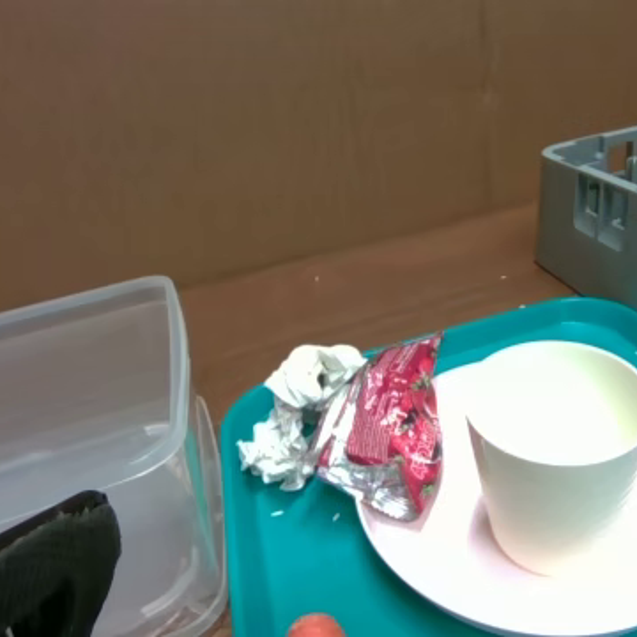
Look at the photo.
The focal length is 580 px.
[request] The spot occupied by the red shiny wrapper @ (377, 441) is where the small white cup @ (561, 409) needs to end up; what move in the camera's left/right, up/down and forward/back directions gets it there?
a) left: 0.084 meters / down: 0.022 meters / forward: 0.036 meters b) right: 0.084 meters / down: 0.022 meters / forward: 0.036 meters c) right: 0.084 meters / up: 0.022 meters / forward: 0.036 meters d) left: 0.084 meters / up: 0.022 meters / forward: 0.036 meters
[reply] a)
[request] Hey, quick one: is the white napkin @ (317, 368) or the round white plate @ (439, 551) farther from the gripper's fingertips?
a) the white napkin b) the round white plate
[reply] a)
